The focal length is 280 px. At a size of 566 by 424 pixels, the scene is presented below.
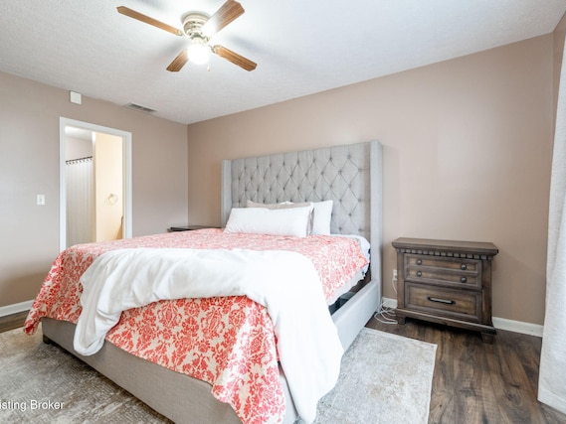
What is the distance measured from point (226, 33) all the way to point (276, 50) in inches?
18.2

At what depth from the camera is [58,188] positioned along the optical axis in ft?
10.0

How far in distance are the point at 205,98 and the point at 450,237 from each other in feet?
10.2

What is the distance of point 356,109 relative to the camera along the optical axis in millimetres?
3096

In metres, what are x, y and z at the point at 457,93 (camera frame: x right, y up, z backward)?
(1.59, 1.08, -2.62)

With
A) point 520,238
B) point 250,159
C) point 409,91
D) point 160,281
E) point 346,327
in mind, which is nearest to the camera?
point 160,281

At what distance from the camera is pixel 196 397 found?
1.17m

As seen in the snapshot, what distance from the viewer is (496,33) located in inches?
89.0

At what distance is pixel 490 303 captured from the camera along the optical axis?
2172 mm

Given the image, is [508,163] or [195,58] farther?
[508,163]

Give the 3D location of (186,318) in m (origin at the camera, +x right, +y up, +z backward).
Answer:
(-0.45, -0.49, -1.26)

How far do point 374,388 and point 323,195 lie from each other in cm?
194

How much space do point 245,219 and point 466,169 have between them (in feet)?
7.08

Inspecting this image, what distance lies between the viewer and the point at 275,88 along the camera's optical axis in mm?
3192

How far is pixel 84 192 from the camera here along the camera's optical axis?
4.86m

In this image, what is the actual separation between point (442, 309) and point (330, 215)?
1.28 meters

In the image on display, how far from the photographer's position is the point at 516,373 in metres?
1.80

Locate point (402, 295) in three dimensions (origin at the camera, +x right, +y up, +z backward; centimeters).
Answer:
(104, -73, -248)

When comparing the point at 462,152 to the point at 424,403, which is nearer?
the point at 424,403

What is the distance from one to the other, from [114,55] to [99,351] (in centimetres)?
240

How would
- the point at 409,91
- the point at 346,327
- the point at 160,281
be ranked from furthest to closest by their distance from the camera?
the point at 409,91 → the point at 346,327 → the point at 160,281

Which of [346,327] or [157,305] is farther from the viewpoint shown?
[346,327]

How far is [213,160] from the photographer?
14.1ft
